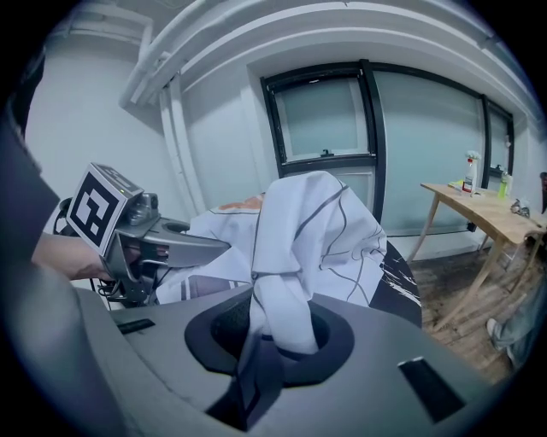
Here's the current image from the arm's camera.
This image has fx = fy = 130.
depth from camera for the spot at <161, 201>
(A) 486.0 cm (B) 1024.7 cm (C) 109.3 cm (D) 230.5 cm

C

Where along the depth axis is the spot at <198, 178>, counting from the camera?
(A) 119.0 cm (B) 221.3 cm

A

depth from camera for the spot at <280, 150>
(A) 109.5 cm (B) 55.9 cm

A

